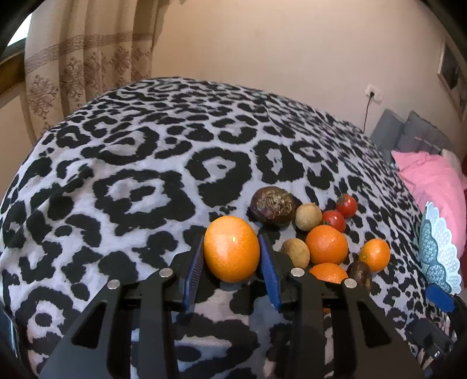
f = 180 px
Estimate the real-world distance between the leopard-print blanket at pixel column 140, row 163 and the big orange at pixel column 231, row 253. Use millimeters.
129 millimeters
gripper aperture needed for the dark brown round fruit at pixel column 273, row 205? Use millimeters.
41 millimeters
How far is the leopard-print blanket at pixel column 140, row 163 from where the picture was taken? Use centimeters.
16.5 centimeters
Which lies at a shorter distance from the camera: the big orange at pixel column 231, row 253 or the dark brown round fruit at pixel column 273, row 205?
The big orange
